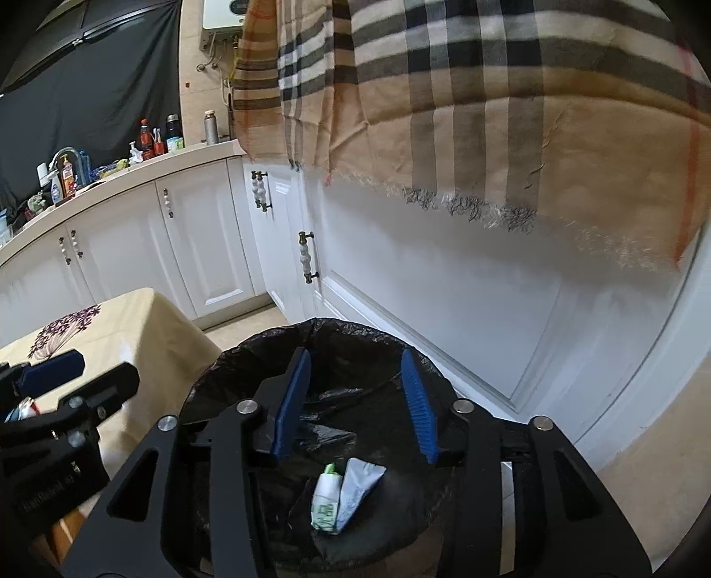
In the depth comparison of point (210, 92) and the black bag at (249, 360), the closer one is the black bag at (249, 360).
Comparing how far point (573, 165) and point (531, 435) are from the camera, the nearer is point (531, 435).
Depth-wise, point (165, 131) exceeds point (500, 395) by 80 centimeters.
The depth of point (450, 299) is 29 centimeters.
The distance between the camera and point (540, 94) comes out to 10 centimeters.
